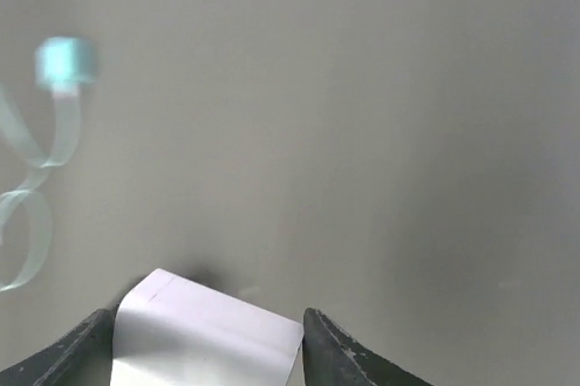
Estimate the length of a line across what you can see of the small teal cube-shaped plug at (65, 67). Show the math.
True span ≈ 5.6 cm
Endpoints: (65, 38), (65, 91)
Apparent span = 91 - 38 = 53 px
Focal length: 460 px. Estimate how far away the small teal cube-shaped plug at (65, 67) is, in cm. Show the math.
Depth = focal length × true span / apparent span = 460 × 5.6 / 53 = 48.6 cm
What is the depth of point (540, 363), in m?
0.22
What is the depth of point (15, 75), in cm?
61.9
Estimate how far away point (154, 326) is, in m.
0.13
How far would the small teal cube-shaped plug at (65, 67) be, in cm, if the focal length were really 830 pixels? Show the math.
Depth = focal length × true span / apparent span = 830 × 5.6 / 53 = 87.7 cm
